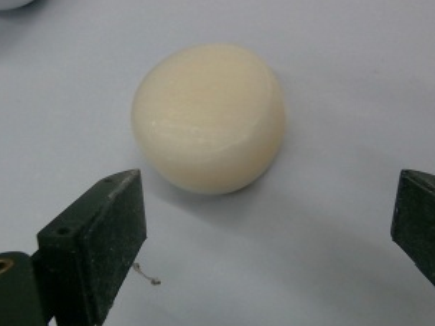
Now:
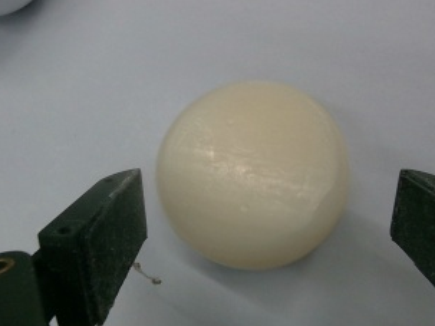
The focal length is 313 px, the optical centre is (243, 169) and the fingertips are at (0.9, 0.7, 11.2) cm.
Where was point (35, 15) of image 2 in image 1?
[38, 10]
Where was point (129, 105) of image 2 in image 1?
[116, 79]
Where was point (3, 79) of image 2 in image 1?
[8, 60]
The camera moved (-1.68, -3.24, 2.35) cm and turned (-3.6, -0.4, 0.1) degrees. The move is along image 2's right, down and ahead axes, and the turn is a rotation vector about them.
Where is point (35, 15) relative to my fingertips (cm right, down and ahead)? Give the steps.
In image 1: (38, 10)
Lens distortion: small
Corrected for the turn = (38, 10) rotated by (3.6, 0.4, -0.1) degrees = (34, -14)
Shift in y = -14 - 15 = -29 px
Pixels from centre = -14 - 169 = -183 px
Depth = (focal length · move down - pixels from centre · move ahead) / shift = (313 · (-3.24) - (-183) · 2.35) / (-29) = (-1014.12 - (-430.05)) / (-29) = -584.07 / (-29) = 20.1 cm
Right of the camera ≈ -13.6 cm
Down from the camera ≈ -10.1 cm
Offset = (right, down, depth) - fingertips = (-13.6, -10.1, 20.1) - (0.9, 0.7, 11.2) = (-14.5, -10.8, 8.9) cm
Would closing now pinch that exact spot? no
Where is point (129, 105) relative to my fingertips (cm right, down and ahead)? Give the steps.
In image 1: (116, 79)
Lens distortion: small
Corrected for the turn = (116, 79) rotated by (3.6, 0.4, -0.1) degrees = (116, 58)
Shift in y = 58 - 105 = -47 px
Pixels from centre = 58 - 169 = -111 px
Depth = (focal length · move down - pixels from centre · move ahead) / shift = (313 · (-3.24) - (-111) · 2.35) / (-47) = (-1014.12 - (-260.85)) / (-47) = -753.27 / (-47) = 16.0 cm
Right of the camera = (x - centre x) · depth / focal length = (129 - 243) · 16.0 / 313 = -5.8 cm
Down from the camera = (y - centre y) · depth / focal length = (105 - 169) · 16.0 / 313 = -3.3 cm
Offset = (right, down, depth) - fingertips = (-5.8, -3.3, 16.0) - (0.9, 0.7, 11.2) = (-6.7, -4.0, 4.8) cm
Would closing now pinch that exact spot? no
